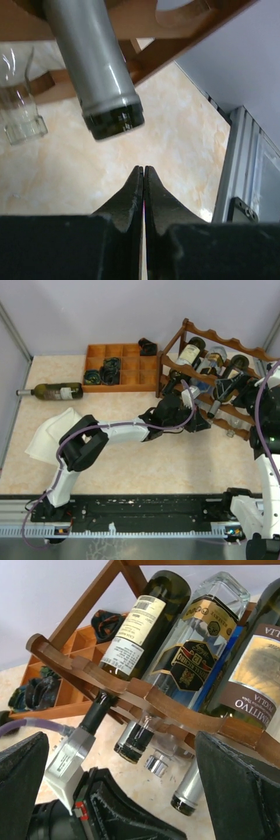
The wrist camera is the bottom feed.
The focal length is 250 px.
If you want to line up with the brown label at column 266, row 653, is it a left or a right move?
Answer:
right
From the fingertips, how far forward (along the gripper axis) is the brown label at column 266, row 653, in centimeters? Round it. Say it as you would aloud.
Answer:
twelve centimetres
